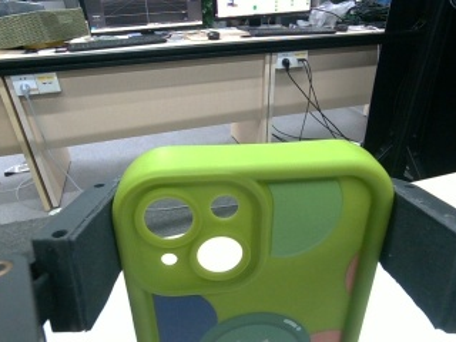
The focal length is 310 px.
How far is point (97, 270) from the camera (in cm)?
7.5
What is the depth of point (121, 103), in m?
1.512
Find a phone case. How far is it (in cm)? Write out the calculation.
Position in the image: (258, 274)
Endpoints: (117, 240), (382, 240)
Apparent span = 382 − 117 = 265 px
Actual span ≈ 7.3 cm
Distance from the camera = focal length × actual span / apparent span = 310 × 7.3 / 265 = 8.5 cm
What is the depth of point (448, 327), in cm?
6.9
